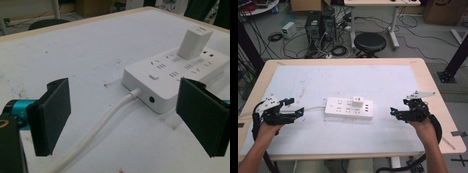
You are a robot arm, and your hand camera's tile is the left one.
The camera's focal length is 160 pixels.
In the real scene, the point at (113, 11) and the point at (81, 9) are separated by 623 millimeters, point to point.
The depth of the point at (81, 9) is 2576 millimeters.
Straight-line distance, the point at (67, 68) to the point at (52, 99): 215 millimeters.
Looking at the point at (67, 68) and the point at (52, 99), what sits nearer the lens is the point at (52, 99).
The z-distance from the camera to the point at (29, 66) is 273 millimeters.
